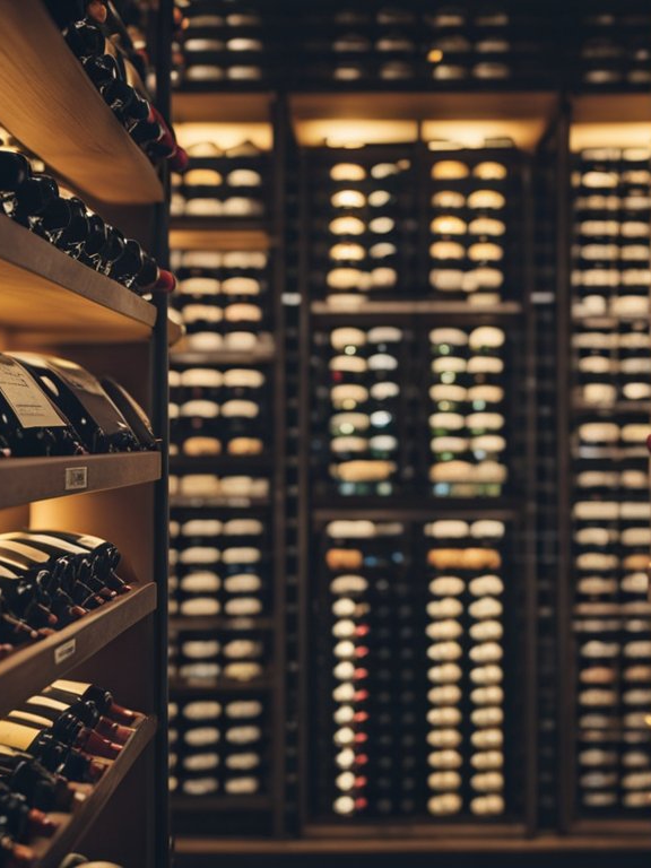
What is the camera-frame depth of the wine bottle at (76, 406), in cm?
170.6
